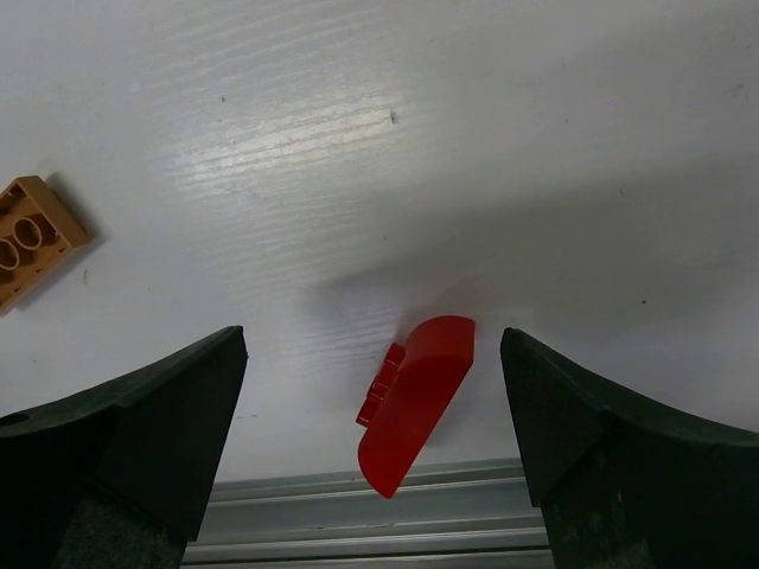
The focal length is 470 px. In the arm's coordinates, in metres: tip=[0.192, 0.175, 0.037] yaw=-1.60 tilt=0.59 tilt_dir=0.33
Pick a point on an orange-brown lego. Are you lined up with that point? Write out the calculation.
Orange-brown lego: at (40, 234)
Where the gripper would land: (390, 311)
Error right in the picture: about -0.136 m
Error up in the picture: about 0.026 m
Picture right, in the arm's axes = (cos(yaw), sin(yaw)) = (cos(-1.60), sin(-1.60)) = (-0.029, -1.000)
Picture up, in the arm's axes = (-sin(yaw), cos(yaw)) = (1.000, -0.029)
Move = error right * picture right + error up * picture up = -0.136 * (-0.029, -1.000) + 0.026 * (1.000, -0.029) = (0.030, 0.135) m
Goal = tip + move = (0.192, 0.175) + (0.030, 0.135) = (0.222, 0.310) m
Distance to move = sqrt(0.030^2 + 0.135^2) = 0.138 m
Lined up (within 0.02 m)? 0.138 >= 0.02, so no
